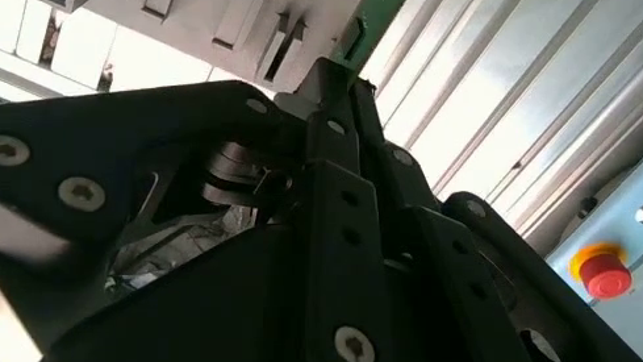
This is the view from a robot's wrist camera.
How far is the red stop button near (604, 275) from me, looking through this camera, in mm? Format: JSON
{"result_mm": 331}

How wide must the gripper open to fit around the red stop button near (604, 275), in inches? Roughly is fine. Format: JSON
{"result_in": 1}

